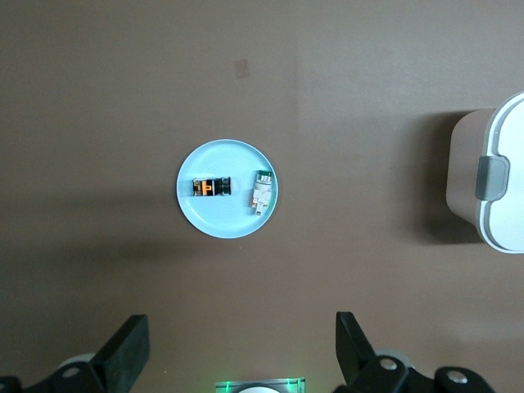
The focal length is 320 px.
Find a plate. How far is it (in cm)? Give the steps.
Location: (223, 216)
Endpoints: (176, 188), (277, 188)
Apparent size = 277 - 176 = 101 px
Real size ≈ 18.7 cm
Depth = focal length · real size / apparent size = 320 · 18.7 / 101 = 59.2 cm
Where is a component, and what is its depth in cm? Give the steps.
Location: (205, 187)
Endpoints: (193, 187), (230, 186)
Apparent size = √((230 - 193)² + (187 - 186)²) = 37 px
Real size ≈ 6.6 cm
Depth = focal length · real size / apparent size = 320 · 6.6 / 37 = 57.1 cm
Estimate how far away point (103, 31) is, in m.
0.534
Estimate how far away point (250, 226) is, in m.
0.606
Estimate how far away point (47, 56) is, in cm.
54.0
